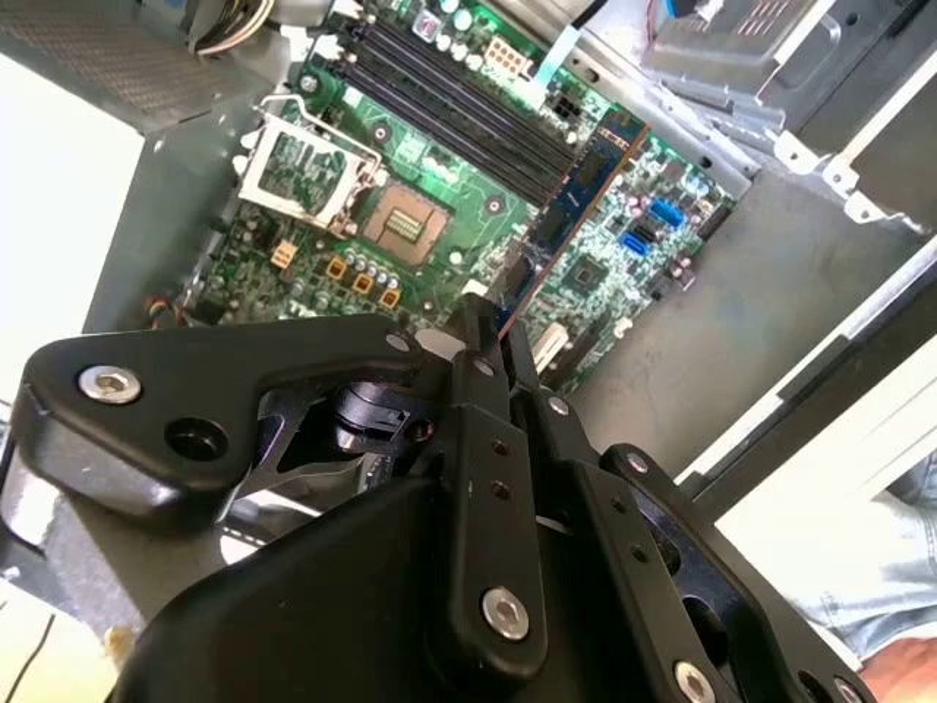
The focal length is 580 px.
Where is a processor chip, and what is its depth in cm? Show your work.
Location: (404, 226)
Edge pixels: (376, 205), (435, 241)
Size in the image = sqrt((435 - 376)^2 + (241 - 205)^2) = 69 px
True size ≈ 3.9 cm
Depth = focal length * true size / size in the image = 580 * 3.9 / 69 = 32.8 cm
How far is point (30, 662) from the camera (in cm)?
56.0
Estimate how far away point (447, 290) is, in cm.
36.2
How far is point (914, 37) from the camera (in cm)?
28.2
